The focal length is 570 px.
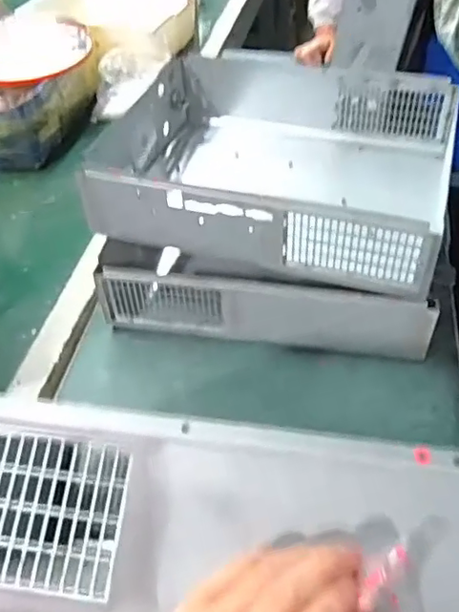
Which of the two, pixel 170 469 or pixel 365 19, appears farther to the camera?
pixel 365 19

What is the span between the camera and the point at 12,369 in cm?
75.1

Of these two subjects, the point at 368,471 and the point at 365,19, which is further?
the point at 365,19

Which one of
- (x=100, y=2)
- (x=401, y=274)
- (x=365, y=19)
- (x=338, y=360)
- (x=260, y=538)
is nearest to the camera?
(x=260, y=538)

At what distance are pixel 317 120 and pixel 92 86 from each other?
21.10 inches

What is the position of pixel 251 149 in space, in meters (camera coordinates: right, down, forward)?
(0.033, -0.238, 0.836)

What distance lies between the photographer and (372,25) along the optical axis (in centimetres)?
86.4

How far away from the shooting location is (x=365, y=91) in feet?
2.528

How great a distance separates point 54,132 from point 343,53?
0.536 meters

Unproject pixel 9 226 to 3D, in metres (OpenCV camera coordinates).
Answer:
(-0.367, -0.136, 0.941)

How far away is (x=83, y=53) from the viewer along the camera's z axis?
1.041 metres

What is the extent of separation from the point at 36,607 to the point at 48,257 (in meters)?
0.667

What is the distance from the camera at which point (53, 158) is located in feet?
3.426

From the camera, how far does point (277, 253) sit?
2.109 feet

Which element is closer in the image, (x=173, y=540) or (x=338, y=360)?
(x=173, y=540)

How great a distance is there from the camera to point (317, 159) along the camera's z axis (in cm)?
81.3

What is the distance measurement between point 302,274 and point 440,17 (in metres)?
0.496

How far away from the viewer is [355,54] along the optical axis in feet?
2.929

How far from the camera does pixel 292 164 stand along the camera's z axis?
81.2 centimetres

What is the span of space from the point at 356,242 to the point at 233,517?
37.7 cm

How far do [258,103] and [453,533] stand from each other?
72.5 centimetres

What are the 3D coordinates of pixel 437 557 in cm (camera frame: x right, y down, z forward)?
(10.1, 12.1, 28.7)

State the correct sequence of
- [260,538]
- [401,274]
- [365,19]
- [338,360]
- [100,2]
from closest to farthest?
[260,538] → [401,274] → [338,360] → [365,19] → [100,2]
